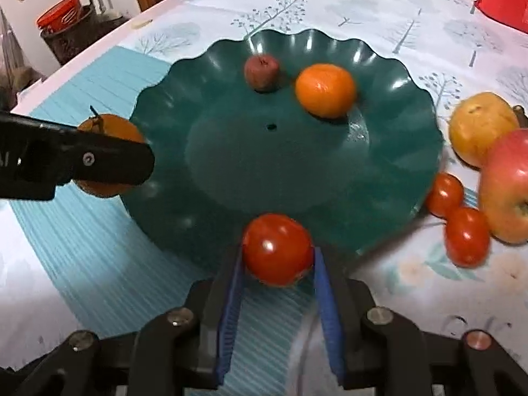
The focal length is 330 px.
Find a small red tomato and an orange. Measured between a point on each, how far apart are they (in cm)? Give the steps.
Small red tomato: at (278, 247), depth: about 11.6 cm
Orange: at (323, 87), depth: about 23.1 cm
Gap in the image plane: about 9.1 cm
Depth gap = 23.1 - 11.6 = 11.5 cm
Straight-line distance = sqrt(gap in the image plane^2 + depth gap^2) = sqrt(9.1^2 + 11.5^2) = 14.7 cm
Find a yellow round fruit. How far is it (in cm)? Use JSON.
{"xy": [483, 117], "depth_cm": 19.1}
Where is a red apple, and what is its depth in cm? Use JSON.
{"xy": [526, 178], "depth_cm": 14.5}
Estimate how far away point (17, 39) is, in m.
1.094
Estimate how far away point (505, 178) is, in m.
0.154
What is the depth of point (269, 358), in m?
0.157
